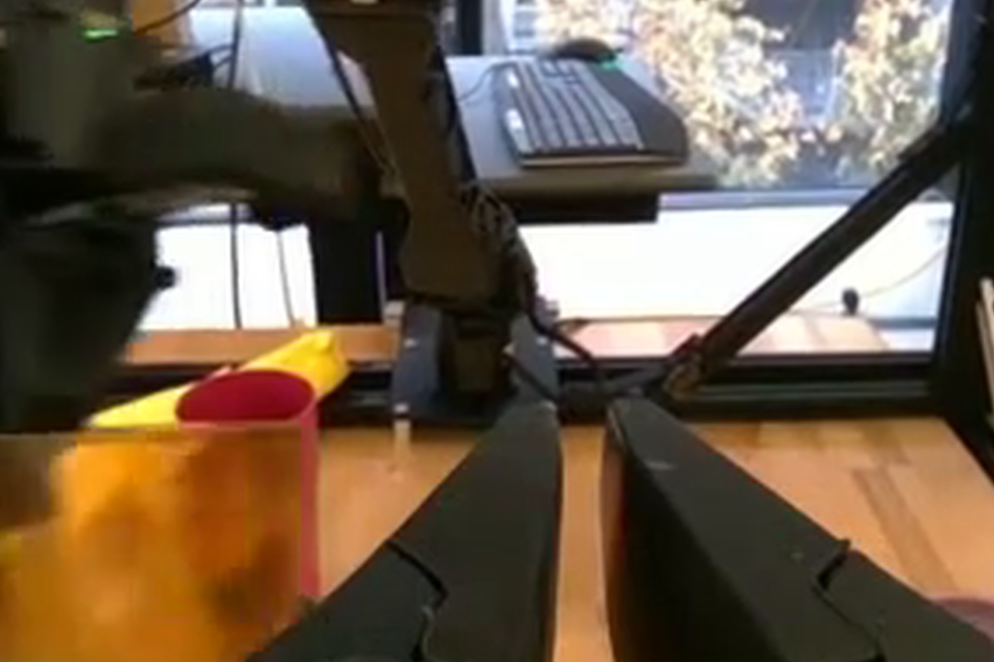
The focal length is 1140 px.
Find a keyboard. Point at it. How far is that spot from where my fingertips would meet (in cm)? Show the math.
Where the fingertips would meet: at (583, 455), depth ≈ 11.0 cm
Keyboard: at (582, 117), depth ≈ 136.9 cm
Ahead = object depth − fingertip depth = 136.9 − 11.0 = 125.9 cm
Right of the fingertips ≈ 11.6 cm
Down from the fingertips ≈ -18.8 cm
Total distance = √(ahead² + right² + down²) = √(125.9² + 11.6² + (-18.8)²) = 127.8 cm
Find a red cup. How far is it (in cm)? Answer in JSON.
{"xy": [278, 390], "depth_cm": 64.3}
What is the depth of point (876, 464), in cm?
80.0
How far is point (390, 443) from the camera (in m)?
0.834
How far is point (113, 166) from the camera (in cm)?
31.3
